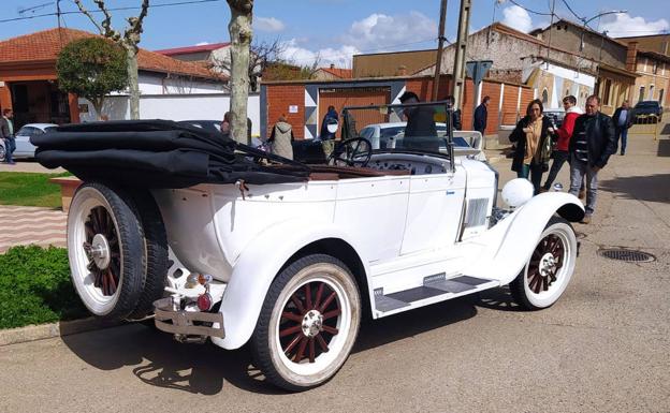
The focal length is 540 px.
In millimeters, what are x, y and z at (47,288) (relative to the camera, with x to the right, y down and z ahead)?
(-2471, 702, 4625)

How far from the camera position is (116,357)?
12.4 feet

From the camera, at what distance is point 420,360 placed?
3.71 meters

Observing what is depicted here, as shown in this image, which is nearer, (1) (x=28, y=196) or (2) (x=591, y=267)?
(2) (x=591, y=267)

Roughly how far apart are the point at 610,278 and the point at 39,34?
111ft

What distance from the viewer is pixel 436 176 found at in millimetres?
4191

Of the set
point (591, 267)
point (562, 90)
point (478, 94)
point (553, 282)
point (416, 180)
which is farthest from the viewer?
point (562, 90)

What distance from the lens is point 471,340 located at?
407 centimetres

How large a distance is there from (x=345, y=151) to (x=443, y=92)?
13.8 meters

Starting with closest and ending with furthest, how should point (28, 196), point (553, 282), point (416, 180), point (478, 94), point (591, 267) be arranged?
point (416, 180) → point (553, 282) → point (591, 267) → point (28, 196) → point (478, 94)

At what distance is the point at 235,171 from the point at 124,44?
11.1 m

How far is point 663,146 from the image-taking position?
21031 millimetres

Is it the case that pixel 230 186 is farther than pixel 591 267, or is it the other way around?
pixel 591 267

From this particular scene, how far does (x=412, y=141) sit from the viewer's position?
475 centimetres

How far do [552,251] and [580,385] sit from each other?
1709 mm

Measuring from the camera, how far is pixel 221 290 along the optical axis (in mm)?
3168

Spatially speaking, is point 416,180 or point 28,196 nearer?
point 416,180

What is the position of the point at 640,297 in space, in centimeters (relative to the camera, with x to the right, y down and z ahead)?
(287, 86, 504)

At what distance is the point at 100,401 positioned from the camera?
3.15m

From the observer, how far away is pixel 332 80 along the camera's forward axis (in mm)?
19875

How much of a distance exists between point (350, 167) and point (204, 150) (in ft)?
5.31

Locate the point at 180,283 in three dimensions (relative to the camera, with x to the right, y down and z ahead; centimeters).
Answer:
(-94, 47, 327)

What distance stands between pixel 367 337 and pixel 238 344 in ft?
4.89
